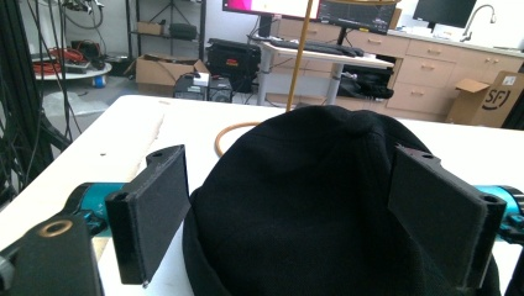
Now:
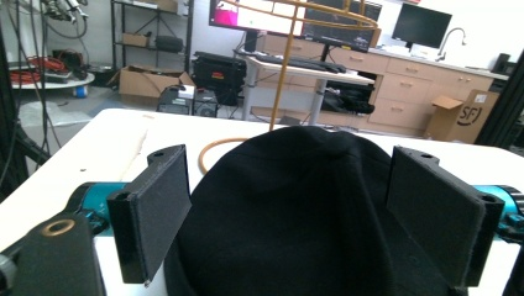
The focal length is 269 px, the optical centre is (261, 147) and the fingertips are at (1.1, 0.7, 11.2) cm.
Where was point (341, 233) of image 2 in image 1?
[363, 214]
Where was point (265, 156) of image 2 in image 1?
[283, 136]
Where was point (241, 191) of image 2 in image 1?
[259, 172]
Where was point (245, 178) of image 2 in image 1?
[262, 159]
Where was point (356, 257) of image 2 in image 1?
[379, 237]
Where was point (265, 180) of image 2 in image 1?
[283, 161]
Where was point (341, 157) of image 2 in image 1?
[364, 135]
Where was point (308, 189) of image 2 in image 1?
[328, 169]
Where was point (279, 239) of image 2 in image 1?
[299, 220]
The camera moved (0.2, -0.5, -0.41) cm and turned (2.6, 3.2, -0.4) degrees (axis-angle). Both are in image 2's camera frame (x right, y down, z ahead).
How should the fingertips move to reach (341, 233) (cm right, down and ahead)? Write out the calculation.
In image 1: (363, 214)
Lens distortion: small
Without the rotation = (363, 214) rotated by (-2.6, -3.2, 0.4) degrees = (347, 226)
Parallax in y = 226 - 233 = -7 px, too small to triangulate
Estimated depth ≈ 13.8 cm
Right of the camera = (x - centre x) · depth / focal length = (341 - 261) · 13.8 / 269 = 4.1 cm
Down from the camera = (y - centre y) · depth / focal length = (233 - 147) · 13.8 / 269 = 4.4 cm
Offset = (right, down, depth) - fingertips = (4.1, 4.4, 13.8) - (1.1, 0.7, 11.2) = (3.0, 3.7, 2.6) cm
Would the fingertips close on that exact spot? no
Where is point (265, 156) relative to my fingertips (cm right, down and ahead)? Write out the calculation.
In image 1: (283, 136)
Lens distortion: small
Without the rotation = (283, 136) rotated by (-2.6, -3.2, 0.4) degrees = (268, 148)
Parallax in y = 148 - 156 = -8 px, too small to triangulate
Estimated depth ≈ 19.3 cm
Right of the camera = (x - centre x) · depth / focal length = (265 - 261) · 19.3 / 269 = 0.3 cm
Down from the camera = (y - centre y) · depth / focal length = (156 - 147) · 19.3 / 269 = 0.6 cm
Offset = (right, down, depth) - fingertips = (0.3, 0.6, 19.3) - (1.1, 0.7, 11.2) = (-0.8, -0.1, 8.1) cm
Would the fingertips close on that exact spot? no
